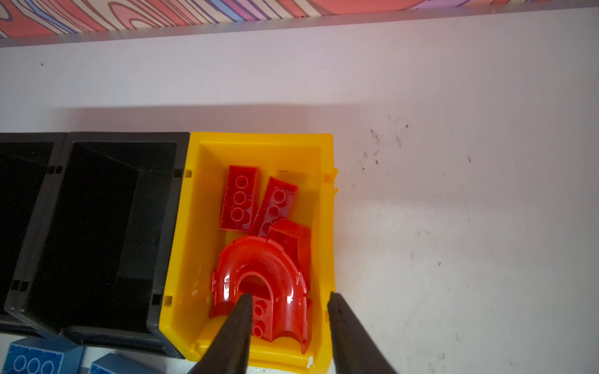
Query: The point at (358, 113) and the point at (200, 19): which is further from the camera?
Result: point at (200, 19)
Query: Camera-to-point at (458, 168) range in centimetres? Roughly is fine. Leave out the unit.
Result: 23
Query: Would the point at (477, 258) be farther from the viewpoint than the point at (300, 59)? Answer yes or no.
Result: no
Query: What's the straight distance from the point at (300, 59) over to the point at (411, 115) in centimetres? Roughly is fine. Leave out the unit.
Result: 16
Query: Determine the distance from the point at (359, 235) to the point at (200, 19). Report lengths in centimetres. Roughly is fine. Leave out the unit.
Result: 38
Query: Say the depth of the point at (411, 115). Report lengths in centimetres. Roughly is fine. Leave out the unit.
Result: 25
